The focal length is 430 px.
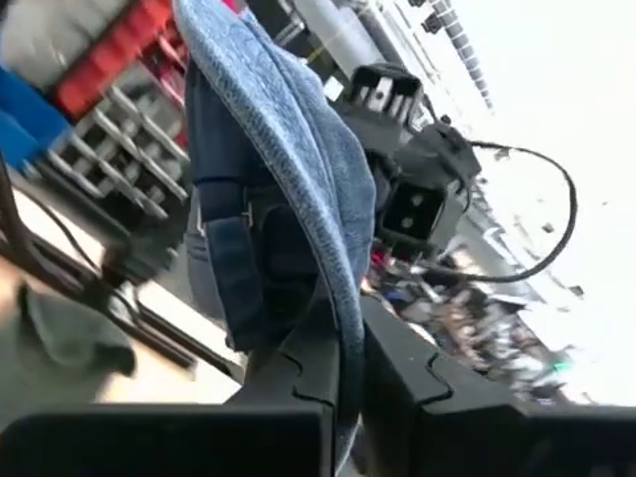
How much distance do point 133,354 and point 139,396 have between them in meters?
0.10

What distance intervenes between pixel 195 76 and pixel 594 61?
3.93m

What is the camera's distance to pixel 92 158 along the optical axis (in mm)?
2115

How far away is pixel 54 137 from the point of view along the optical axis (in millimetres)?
2144

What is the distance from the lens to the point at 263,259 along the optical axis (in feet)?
0.34

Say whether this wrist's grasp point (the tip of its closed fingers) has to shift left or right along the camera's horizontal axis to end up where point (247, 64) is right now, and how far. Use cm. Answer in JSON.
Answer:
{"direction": "left", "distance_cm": 2.0}

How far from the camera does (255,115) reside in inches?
3.19

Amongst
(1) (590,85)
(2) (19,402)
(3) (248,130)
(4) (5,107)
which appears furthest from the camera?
(1) (590,85)

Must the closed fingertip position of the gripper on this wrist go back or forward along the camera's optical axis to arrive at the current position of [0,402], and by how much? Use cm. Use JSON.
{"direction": "forward", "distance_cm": 38.9}

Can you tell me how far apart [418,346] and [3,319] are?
655 millimetres

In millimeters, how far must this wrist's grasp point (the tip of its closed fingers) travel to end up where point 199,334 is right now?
896

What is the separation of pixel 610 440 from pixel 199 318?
3.334 ft

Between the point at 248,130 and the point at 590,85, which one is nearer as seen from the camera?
the point at 248,130

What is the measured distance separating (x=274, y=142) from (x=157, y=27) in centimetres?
261.1

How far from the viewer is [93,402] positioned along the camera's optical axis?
23.56 inches

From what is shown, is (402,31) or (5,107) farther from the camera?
(402,31)

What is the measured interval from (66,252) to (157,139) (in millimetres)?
1548

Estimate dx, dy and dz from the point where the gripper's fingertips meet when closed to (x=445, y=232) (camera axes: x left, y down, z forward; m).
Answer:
(-0.089, -0.024, 0.215)

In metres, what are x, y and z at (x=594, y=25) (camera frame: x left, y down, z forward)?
(-1.882, -1.453, 2.991)

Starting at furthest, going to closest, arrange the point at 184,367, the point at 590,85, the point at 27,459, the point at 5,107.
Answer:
the point at 590,85, the point at 5,107, the point at 184,367, the point at 27,459

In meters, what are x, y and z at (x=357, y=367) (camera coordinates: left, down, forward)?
(-0.008, 0.026, 0.085)

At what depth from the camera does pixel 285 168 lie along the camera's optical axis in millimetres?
82

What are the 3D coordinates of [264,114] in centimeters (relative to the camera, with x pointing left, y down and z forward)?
(1.0, -2.4, 8.2)

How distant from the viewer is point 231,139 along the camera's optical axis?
9.6cm

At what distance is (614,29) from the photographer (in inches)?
113.65

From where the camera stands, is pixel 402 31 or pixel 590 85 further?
pixel 402 31

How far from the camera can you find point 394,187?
0.33 m
